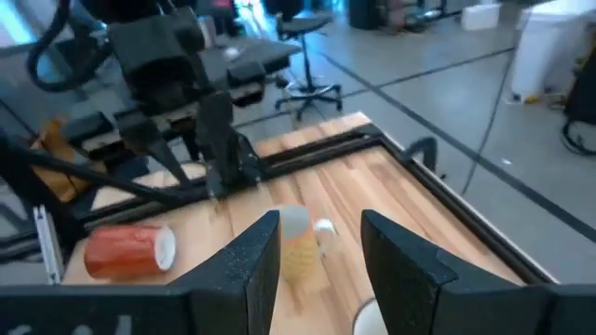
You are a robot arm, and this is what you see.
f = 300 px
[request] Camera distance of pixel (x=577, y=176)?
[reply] 5.5 feet
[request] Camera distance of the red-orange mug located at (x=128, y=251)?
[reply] 1.7 feet
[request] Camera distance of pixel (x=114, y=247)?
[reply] 1.7 feet
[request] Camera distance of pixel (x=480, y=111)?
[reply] 7.9 feet
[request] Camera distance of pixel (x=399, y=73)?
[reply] 10.7 feet
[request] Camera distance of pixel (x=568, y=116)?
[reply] 6.7 feet
